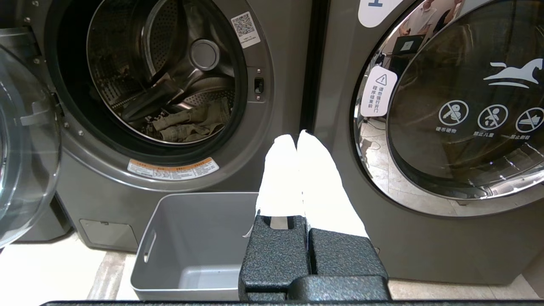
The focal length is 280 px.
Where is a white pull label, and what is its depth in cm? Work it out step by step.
Position in the image: (380, 81)
Edge pixels: (370, 116), (385, 68)
Apparent size = √((385 − 370)² + (116 − 68)²) = 50 px
Physical size ≈ 9.5 cm
Depth = focal length × physical size / apparent size = 280 × 9.5 / 50 = 53.2 cm
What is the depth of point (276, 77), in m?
0.56
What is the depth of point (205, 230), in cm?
77.8
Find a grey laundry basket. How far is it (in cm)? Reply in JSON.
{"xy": [191, 250], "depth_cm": 81.3}
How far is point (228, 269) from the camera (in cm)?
86.3
